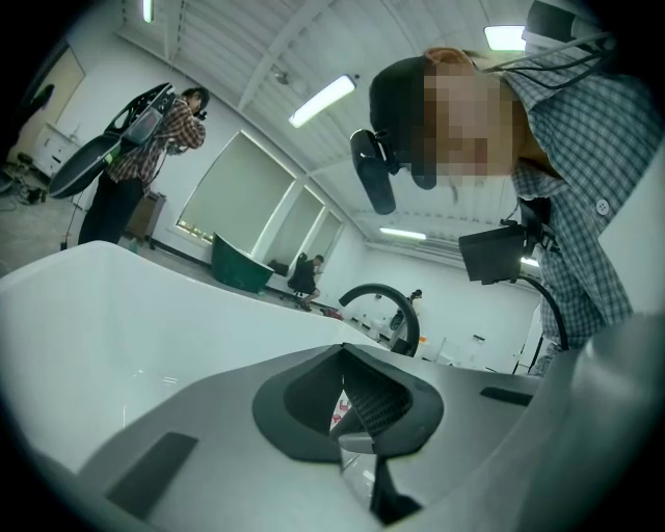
- Now find how far the spot at <440, 243> is from the spot at <373, 316>. Give it in feet. Return JSON.
- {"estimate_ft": 9.6}
- Could you tell me how far apart the spot at <265, 162> and the spot at <302, 197> really are? Give it in feet. Return JSON.
- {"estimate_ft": 4.2}
- What is the distance between the camera and the spot at <373, 316>? Give it in feet. Return JSON.
- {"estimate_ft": 15.7}
- What's the range from the camera to the spot at <302, 197>? Give it in feet. Return JSON.
- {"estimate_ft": 12.7}
- How much farther into the scene does the spot at <440, 243> lie than the spot at <265, 162>? Give it in feet. Return JSON.
- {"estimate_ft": 2.1}
- I'd like to know how much farther the spot at <471, 228> is than the spot at <286, 314> from where the camera is. Give it in feet. Return JSON.
- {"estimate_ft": 5.8}
- Find the real distance, not the image one, between the spot at <286, 314> and the spot at <471, 228>. Give it in feet. Return JSON.
- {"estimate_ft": 12.1}
